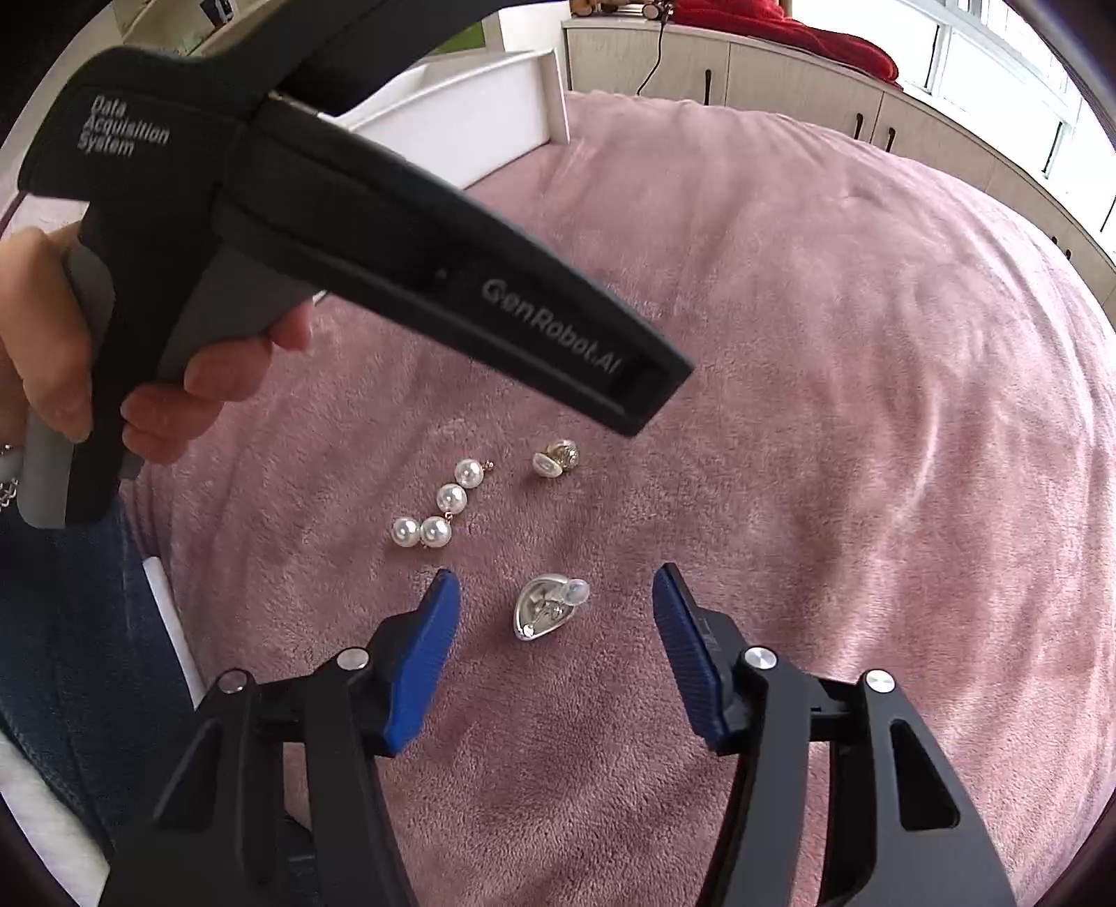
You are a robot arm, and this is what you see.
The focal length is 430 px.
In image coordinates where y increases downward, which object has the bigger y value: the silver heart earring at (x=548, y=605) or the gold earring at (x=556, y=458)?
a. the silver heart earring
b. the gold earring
a. the silver heart earring

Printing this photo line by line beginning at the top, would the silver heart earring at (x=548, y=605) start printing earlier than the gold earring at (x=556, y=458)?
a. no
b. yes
a. no

